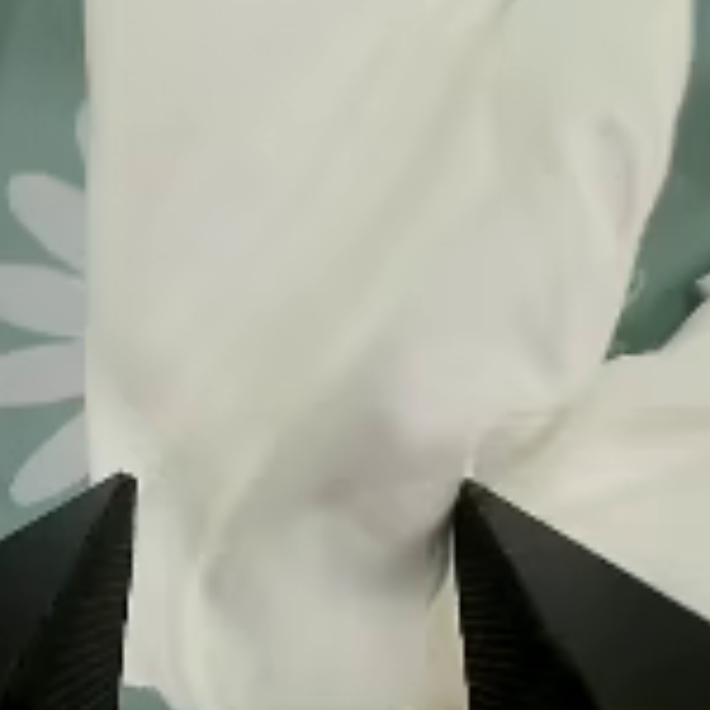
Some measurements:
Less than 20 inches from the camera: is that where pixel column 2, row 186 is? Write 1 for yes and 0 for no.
1
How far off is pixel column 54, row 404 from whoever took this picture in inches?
approximately 9.6 inches
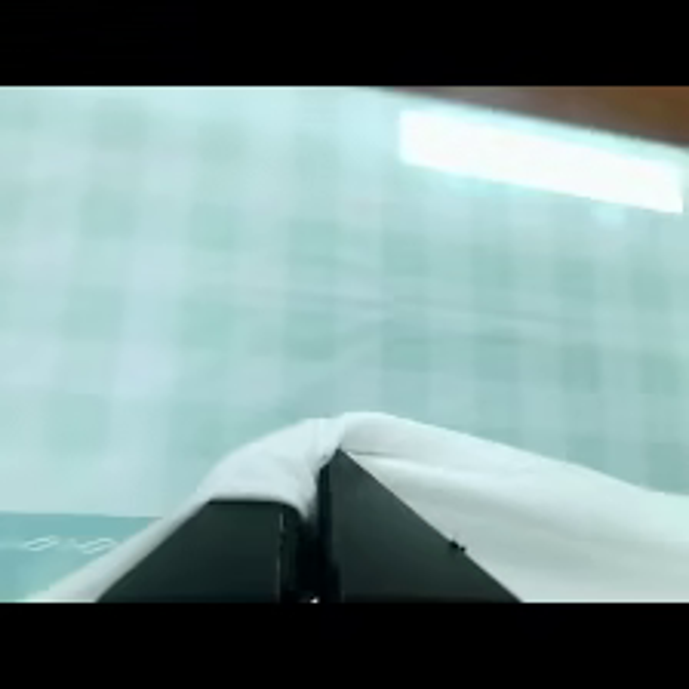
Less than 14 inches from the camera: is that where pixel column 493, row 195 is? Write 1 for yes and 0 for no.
0
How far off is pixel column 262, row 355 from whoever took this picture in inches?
approximately 21.3 inches
